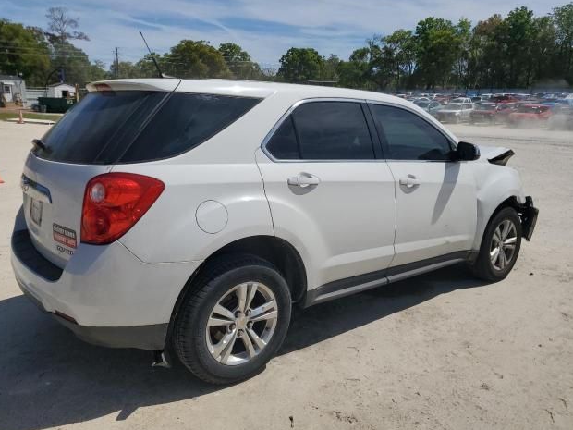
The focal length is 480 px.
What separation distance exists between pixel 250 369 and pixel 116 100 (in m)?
1.84

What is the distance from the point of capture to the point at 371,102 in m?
3.69

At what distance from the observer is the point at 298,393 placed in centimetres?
289

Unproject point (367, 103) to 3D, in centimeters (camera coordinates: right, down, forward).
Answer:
(62, -86, 366)

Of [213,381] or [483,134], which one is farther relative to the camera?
[483,134]

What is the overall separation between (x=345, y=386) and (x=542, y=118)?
33.3 meters

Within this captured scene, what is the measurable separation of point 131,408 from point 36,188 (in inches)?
56.8

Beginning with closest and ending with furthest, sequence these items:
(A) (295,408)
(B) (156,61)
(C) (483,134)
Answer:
(A) (295,408)
(B) (156,61)
(C) (483,134)

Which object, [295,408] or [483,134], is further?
[483,134]

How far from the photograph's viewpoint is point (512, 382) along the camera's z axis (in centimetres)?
304

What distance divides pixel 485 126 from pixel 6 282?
3328 centimetres

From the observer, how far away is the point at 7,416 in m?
2.60

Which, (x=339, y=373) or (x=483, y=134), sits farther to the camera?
(x=483, y=134)

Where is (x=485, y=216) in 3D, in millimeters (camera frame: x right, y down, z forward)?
(1831, 17, 4372)

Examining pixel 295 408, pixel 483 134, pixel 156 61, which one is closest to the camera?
pixel 295 408

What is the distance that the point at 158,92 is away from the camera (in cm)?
274

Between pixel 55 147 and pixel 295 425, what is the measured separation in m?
2.21

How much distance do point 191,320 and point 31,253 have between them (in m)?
1.17

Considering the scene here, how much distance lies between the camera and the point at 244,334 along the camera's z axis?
9.57ft

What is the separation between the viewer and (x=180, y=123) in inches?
107

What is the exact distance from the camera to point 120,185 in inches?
96.0

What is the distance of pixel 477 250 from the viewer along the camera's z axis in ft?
14.6

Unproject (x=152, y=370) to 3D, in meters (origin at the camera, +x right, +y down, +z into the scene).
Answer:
(-0.87, 1.01, 3.11)
